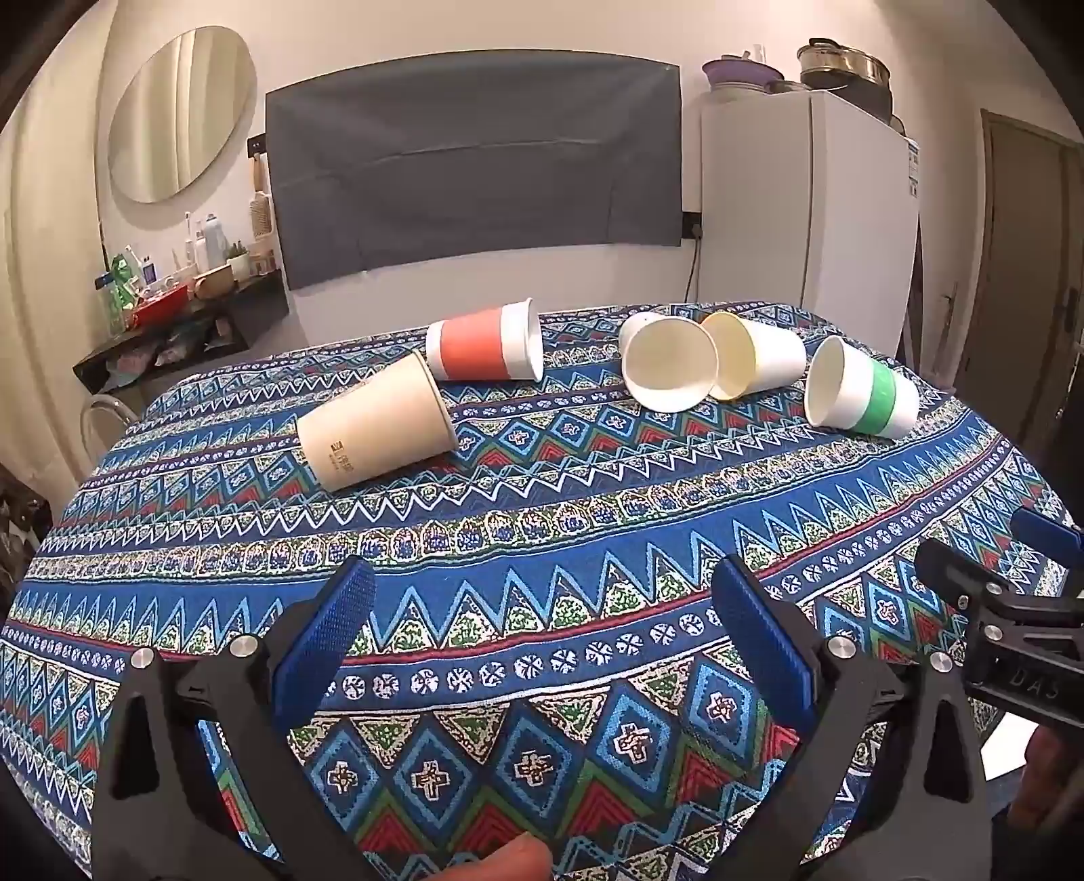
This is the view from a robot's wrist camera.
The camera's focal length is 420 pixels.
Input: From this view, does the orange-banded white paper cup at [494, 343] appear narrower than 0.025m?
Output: no
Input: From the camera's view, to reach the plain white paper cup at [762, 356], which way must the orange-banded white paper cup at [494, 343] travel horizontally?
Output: right
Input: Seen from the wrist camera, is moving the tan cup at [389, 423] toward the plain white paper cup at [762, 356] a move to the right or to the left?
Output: right
